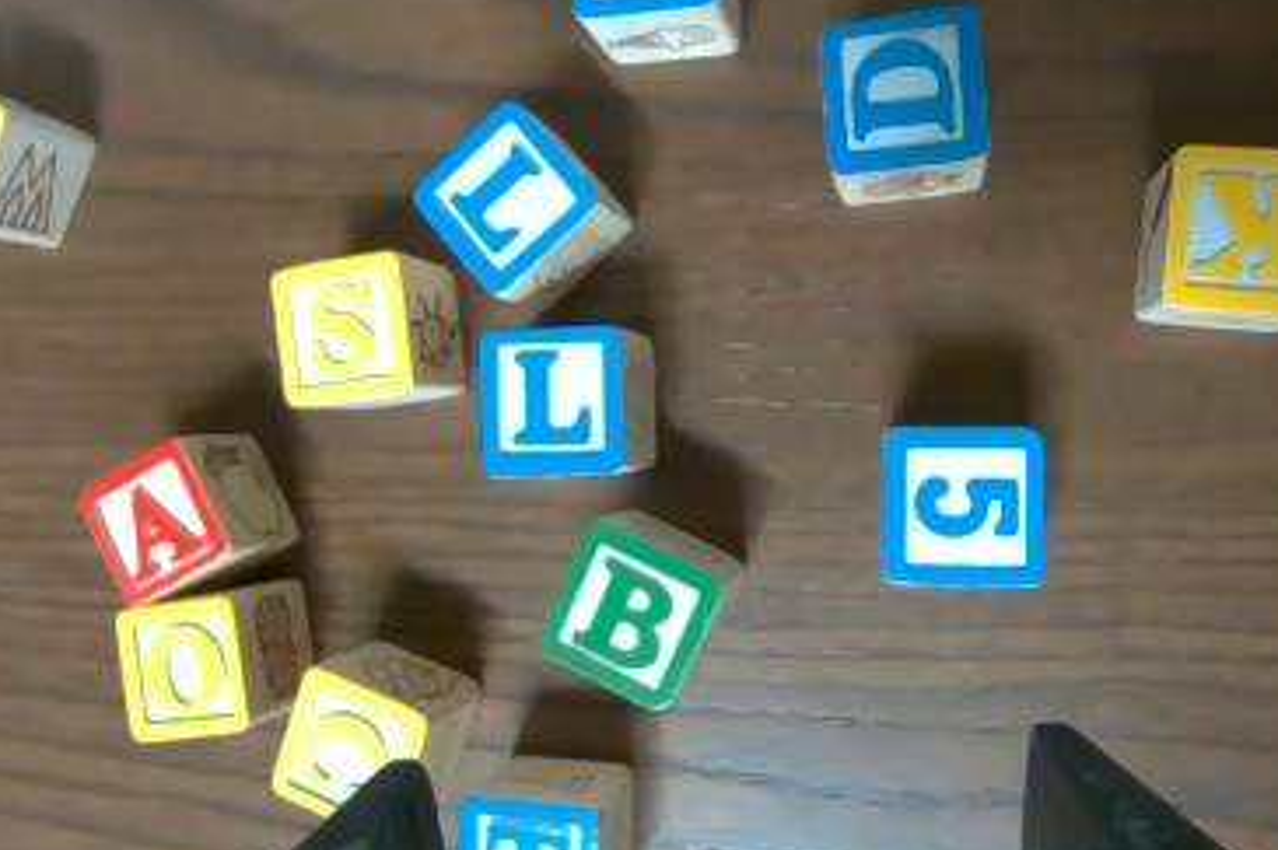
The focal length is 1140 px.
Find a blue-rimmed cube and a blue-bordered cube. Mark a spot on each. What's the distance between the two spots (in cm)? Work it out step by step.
Blue-rimmed cube: pixel (964, 473), depth ≈ 21.5 cm
Blue-bordered cube: pixel (901, 64), depth ≈ 21.8 cm
Offset in the image plane ≈ 7.9 cm
Depth offset = 21.8 - 21.5 = 0.3 cm
Total distance = √(offset in the image plane² + depth offset²) = √(7.9² + 0.3²) = 7.9 cm
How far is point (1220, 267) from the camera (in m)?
0.207
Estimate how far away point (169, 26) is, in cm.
28.2
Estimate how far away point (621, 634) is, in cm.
22.9
